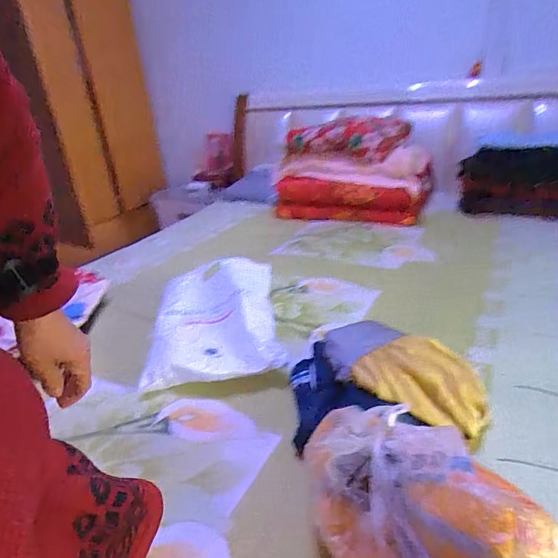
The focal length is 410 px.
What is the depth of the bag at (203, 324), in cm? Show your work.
Edges: (145, 362), (288, 362)
True span: about 32.8 cm
Apparent span = 288 - 145 = 143 px
Depth = focal length * true span / apparent span = 410 * 32.8 / 143 = 94.0 cm
